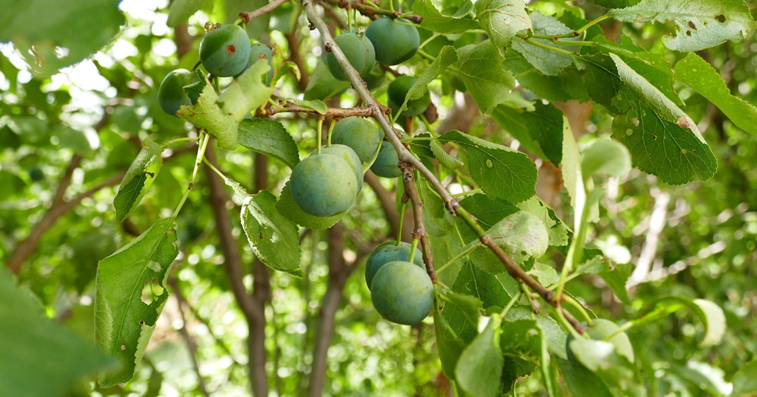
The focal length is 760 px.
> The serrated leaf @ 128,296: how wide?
Approximately 1.2 in
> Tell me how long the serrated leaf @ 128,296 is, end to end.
Approximately 2.8 in
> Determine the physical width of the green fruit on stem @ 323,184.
Approximately 1.0 in
